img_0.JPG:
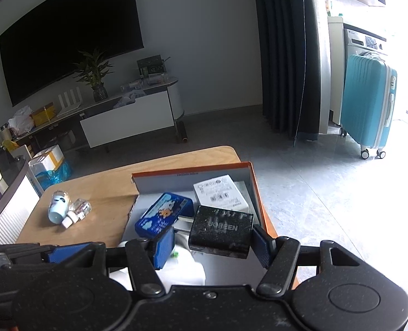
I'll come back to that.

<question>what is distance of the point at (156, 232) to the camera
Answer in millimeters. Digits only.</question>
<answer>264</answer>
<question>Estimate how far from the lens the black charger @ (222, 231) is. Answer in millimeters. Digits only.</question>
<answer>124</answer>
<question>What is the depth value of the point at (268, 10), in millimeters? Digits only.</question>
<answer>1027</answer>
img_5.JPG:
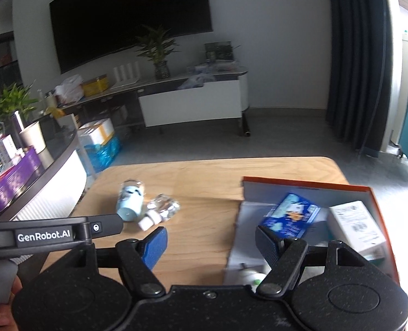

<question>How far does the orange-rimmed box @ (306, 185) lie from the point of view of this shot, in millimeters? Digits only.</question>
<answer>294</answer>
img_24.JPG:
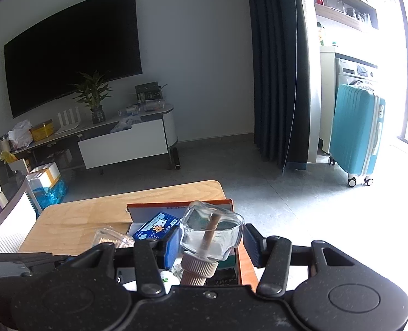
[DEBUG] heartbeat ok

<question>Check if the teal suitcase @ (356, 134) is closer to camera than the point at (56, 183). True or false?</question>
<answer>true</answer>
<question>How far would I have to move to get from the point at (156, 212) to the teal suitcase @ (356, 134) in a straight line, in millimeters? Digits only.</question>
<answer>1162</answer>
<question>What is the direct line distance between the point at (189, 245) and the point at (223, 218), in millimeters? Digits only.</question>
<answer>28</answer>
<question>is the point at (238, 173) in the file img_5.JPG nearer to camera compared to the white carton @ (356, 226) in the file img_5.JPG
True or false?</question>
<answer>false</answer>
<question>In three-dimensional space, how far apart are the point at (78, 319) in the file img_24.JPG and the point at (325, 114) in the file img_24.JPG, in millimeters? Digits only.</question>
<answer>1721</answer>
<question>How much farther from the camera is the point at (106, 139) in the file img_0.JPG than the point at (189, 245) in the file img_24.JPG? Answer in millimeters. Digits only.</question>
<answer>1095</answer>
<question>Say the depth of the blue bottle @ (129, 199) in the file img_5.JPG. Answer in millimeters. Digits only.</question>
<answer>328</answer>
